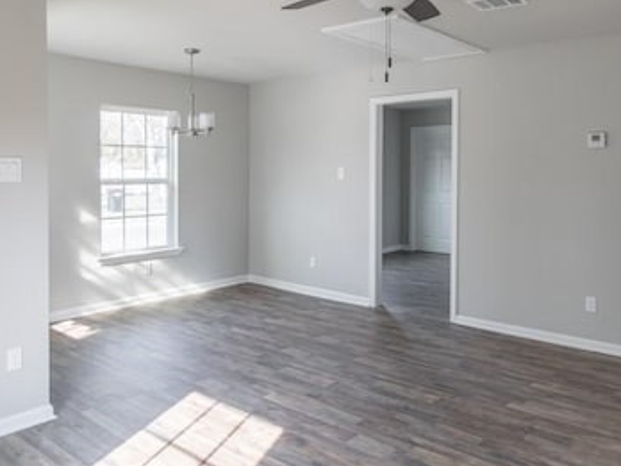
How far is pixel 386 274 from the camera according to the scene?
24.9 feet

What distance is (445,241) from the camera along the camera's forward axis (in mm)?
9374

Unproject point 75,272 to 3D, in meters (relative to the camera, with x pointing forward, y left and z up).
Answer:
(5.31, 2.22, -0.35)

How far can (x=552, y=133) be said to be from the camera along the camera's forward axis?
14.8ft

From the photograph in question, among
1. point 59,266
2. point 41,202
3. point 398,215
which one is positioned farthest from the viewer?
point 398,215

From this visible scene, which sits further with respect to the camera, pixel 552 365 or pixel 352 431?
pixel 552 365

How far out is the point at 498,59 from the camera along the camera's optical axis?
15.4ft

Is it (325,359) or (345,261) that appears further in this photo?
(345,261)

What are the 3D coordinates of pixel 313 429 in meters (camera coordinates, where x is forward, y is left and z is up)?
(3.11, -0.01, -1.04)

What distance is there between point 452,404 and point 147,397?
186cm

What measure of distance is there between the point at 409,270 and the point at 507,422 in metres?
4.69

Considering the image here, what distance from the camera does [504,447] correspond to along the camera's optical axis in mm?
2931

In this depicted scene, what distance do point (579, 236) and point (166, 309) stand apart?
382cm

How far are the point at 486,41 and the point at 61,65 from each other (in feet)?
12.5

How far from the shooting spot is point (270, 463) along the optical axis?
277cm

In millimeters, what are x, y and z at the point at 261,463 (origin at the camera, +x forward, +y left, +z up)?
(2770, 234, -1085)

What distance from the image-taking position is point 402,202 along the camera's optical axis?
9.64 m

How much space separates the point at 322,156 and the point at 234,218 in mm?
1434

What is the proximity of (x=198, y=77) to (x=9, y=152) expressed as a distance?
3.45 metres

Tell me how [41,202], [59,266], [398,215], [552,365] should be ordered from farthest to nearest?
[398,215], [59,266], [552,365], [41,202]

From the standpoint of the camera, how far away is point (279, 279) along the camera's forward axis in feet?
21.8

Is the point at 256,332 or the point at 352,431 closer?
the point at 352,431

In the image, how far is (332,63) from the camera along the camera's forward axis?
17.7 feet
